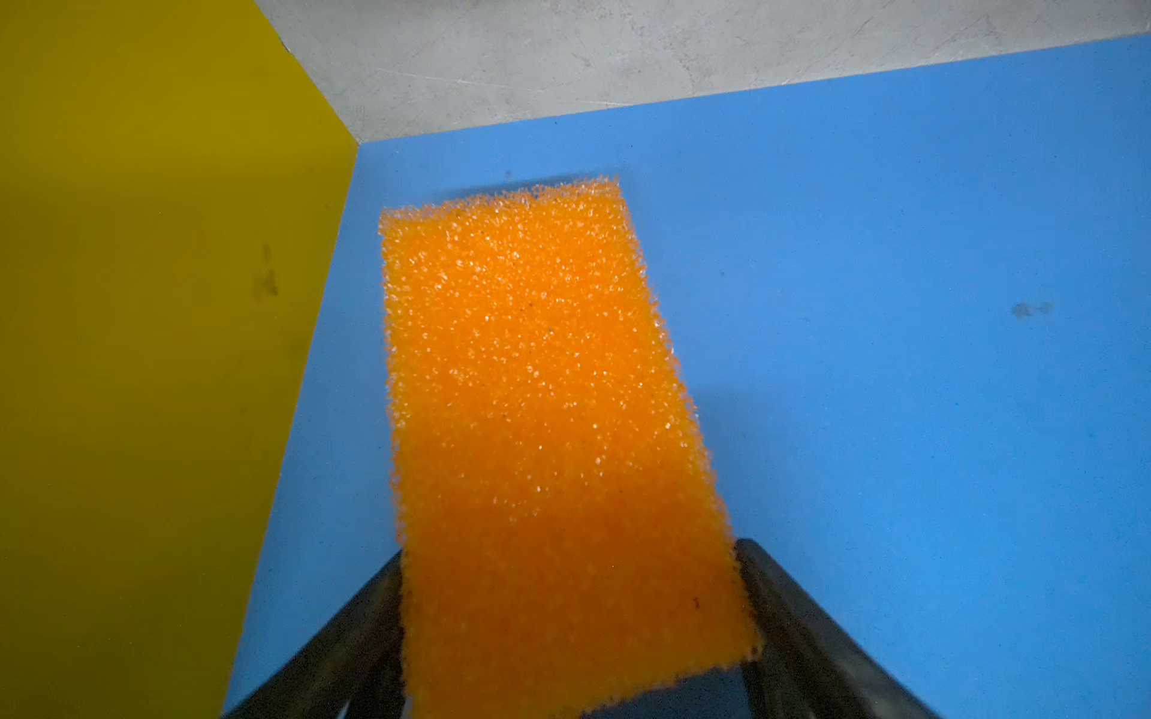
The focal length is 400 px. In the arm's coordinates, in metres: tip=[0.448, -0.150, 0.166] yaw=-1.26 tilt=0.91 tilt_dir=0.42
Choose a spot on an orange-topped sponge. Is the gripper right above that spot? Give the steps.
Orange-topped sponge: at (536, 374)
Spot straight below the gripper: (576, 572)
Gap right in the image ~ -0.007 m
Gap up in the image ~ 0.041 m
Image right, in the arm's axes = (cos(yaw), sin(yaw)) = (cos(-1.26), sin(-1.26)) = (0.306, -0.952)
Image up, in the arm's axes = (-sin(yaw), cos(yaw)) = (0.952, 0.306)
Move = gap right * image right + gap up * image up = -0.007 * (0.306, -0.952) + 0.041 * (0.952, 0.306) = (0.037, 0.019) m
New position = tip + move = (0.448, -0.150) + (0.037, 0.019) = (0.485, -0.131) m
Distance to move = sqrt(0.037**2 + 0.019**2) = 0.042 m
Lined up (within 0.02 m)? 0.042 >= 0.02, so no
